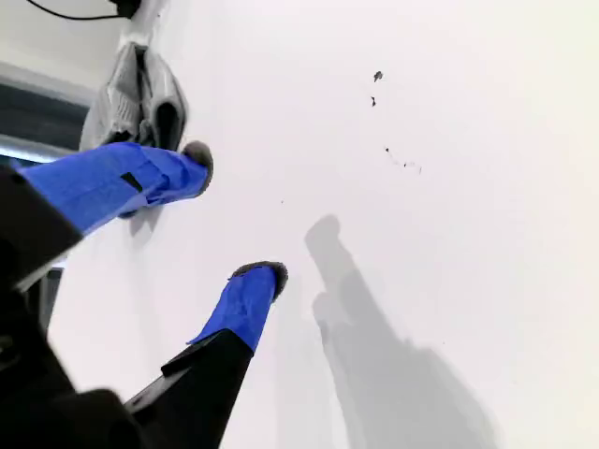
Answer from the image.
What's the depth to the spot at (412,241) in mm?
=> around 133 mm
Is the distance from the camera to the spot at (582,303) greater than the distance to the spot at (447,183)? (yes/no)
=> no
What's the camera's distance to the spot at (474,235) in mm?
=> around 118 mm
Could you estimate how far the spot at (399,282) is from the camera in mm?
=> around 135 mm
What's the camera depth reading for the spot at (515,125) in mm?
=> around 114 mm
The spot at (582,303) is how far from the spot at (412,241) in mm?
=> around 48 mm
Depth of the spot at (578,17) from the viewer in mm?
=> around 105 mm
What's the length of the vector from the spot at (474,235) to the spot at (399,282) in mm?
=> around 29 mm
